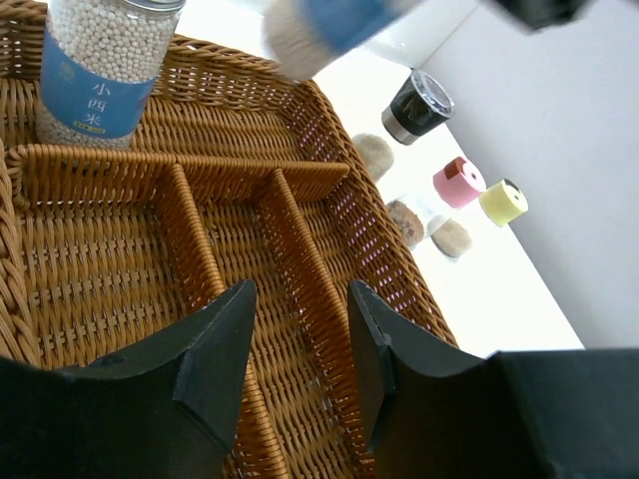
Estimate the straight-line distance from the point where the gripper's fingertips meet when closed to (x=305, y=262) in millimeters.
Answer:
147

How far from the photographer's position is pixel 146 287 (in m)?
0.256

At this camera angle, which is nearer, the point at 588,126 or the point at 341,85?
the point at 341,85

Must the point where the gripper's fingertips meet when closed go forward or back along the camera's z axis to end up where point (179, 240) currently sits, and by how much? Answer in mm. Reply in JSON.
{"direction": "forward", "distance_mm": 109}

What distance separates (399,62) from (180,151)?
615 mm

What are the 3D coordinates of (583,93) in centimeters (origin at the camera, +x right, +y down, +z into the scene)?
(44.3, -24.8, 62.8)

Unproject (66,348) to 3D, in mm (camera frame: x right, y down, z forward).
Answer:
(-138, 58, 216)

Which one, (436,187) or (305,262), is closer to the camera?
(305,262)

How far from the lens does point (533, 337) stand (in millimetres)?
532

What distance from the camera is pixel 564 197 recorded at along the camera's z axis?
0.661 m

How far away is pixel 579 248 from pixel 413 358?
0.724 meters

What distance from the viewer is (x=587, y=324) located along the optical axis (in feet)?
2.147

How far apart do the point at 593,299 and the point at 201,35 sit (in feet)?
2.343

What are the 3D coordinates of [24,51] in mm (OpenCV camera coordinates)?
(-197, -133, 264)

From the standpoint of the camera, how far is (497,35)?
716 mm

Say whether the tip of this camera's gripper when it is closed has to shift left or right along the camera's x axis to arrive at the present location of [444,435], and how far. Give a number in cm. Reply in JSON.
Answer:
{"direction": "right", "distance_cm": 2.3}

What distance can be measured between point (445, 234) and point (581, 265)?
329 millimetres

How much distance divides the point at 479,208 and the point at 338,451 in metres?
0.336

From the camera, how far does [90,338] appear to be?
223mm

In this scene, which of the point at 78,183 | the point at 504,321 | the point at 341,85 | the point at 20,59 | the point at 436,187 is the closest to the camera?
the point at 78,183

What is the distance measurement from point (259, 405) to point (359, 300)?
0.390 ft

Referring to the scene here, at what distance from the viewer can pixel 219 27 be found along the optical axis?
47.1 cm

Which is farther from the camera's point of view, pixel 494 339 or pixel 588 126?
pixel 588 126

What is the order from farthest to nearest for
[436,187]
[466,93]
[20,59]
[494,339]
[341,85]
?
[466,93] → [341,85] → [494,339] → [436,187] → [20,59]

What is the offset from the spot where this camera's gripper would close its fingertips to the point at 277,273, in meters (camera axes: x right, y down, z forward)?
(-0.024, 0.007, 0.174)

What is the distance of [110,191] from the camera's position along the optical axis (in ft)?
0.828

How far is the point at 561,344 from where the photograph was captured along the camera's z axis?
1.863 feet
